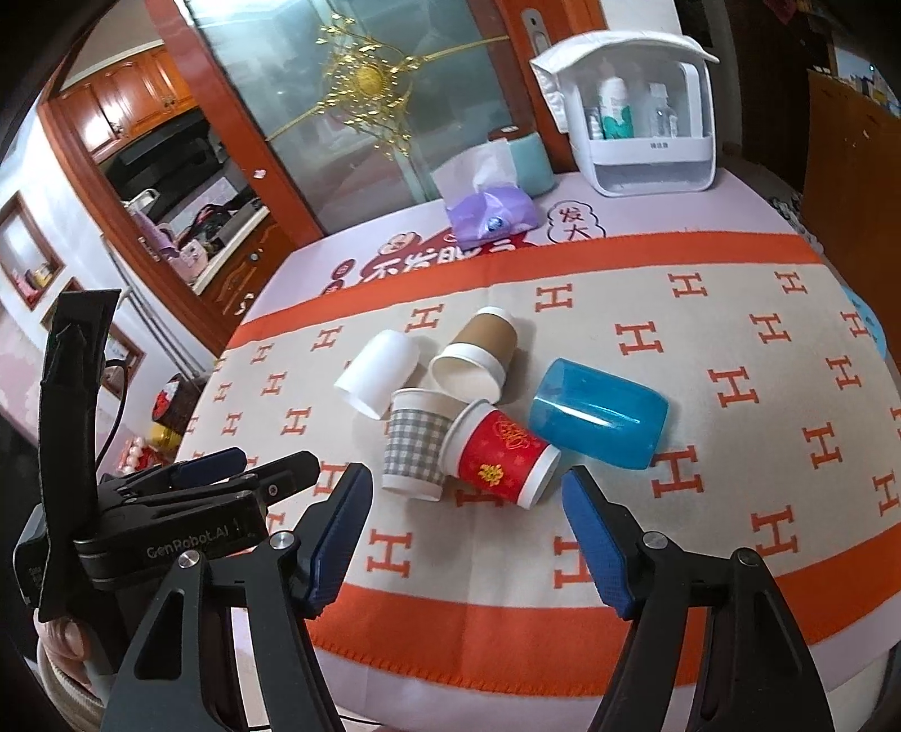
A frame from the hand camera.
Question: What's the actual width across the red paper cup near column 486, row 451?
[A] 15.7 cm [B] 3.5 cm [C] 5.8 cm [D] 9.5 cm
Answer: C

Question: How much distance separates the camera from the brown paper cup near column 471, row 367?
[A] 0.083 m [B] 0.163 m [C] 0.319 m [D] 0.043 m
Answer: C

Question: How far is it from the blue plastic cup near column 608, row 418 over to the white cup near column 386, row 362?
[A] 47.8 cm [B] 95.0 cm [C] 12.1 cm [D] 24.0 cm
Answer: D

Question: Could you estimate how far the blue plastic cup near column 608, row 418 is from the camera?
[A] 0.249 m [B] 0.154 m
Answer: A

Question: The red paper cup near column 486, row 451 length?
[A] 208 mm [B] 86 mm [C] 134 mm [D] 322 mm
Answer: B

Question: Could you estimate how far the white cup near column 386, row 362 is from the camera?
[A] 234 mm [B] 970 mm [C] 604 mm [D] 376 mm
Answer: D

